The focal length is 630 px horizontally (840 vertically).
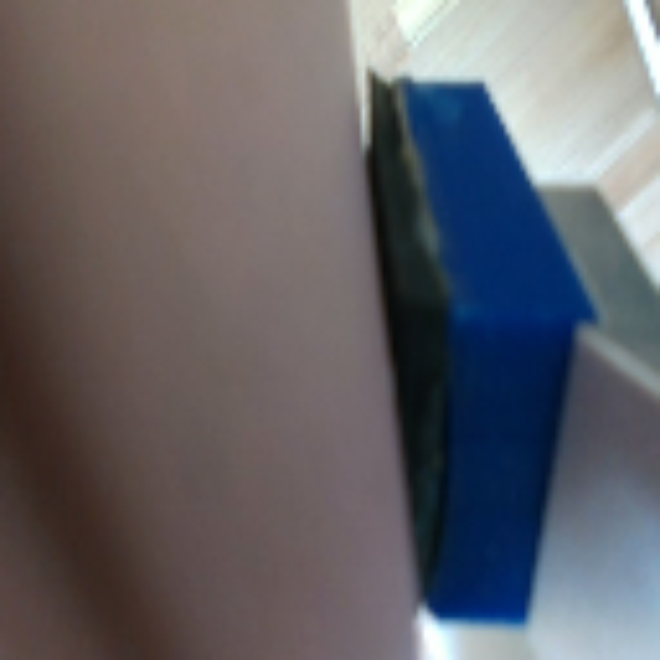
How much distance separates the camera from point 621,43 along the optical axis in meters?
0.588

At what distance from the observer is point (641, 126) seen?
0.604 metres

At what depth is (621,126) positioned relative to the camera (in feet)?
1.986

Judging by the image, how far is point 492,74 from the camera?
23.65 inches

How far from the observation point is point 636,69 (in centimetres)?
59.2

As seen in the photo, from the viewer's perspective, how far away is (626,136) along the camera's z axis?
0.607 m

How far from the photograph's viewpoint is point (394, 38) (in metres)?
0.598

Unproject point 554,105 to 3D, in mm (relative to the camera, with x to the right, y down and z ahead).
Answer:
(210, -157, 605)

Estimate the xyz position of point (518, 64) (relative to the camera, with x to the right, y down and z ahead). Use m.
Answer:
(0.174, -0.184, 0.598)

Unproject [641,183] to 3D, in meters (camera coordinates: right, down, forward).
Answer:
(0.298, -0.104, 0.616)

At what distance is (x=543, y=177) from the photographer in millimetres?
621

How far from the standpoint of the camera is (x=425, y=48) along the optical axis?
0.599 meters
